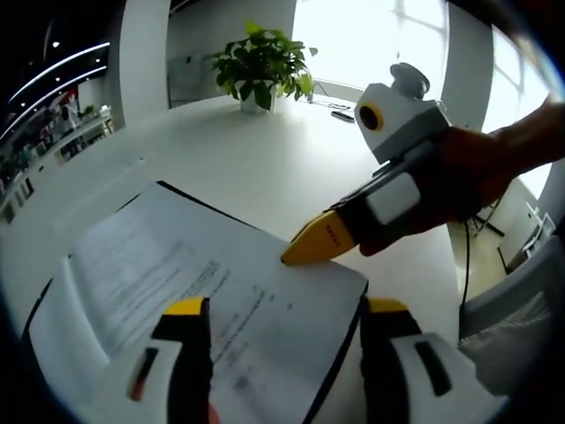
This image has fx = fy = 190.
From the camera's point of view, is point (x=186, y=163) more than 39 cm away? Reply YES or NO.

NO.

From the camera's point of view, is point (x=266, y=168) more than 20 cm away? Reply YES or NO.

YES.

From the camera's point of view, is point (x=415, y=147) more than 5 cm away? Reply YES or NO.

YES.

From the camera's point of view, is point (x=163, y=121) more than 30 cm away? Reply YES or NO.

YES.

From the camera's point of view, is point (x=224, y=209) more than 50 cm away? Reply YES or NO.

NO.

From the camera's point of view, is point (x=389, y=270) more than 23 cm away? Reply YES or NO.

NO.

